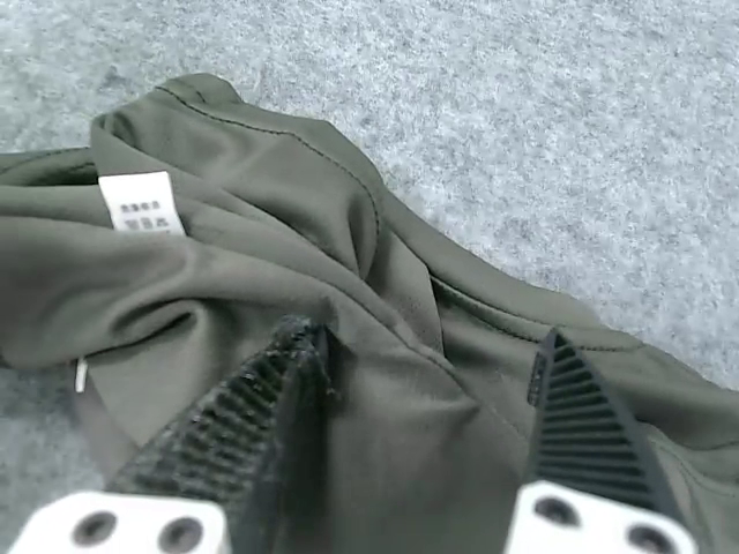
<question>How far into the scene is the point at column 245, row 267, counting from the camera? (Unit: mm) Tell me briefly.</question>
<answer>Depth: 133 millimetres.</answer>
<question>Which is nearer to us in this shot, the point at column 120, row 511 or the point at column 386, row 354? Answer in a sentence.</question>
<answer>I'd say the point at column 120, row 511.</answer>
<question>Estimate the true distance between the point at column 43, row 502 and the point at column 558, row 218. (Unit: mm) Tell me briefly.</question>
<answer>Around 183 millimetres.</answer>
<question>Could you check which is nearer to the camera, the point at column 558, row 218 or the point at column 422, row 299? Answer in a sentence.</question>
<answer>The point at column 422, row 299 is nearer.</answer>
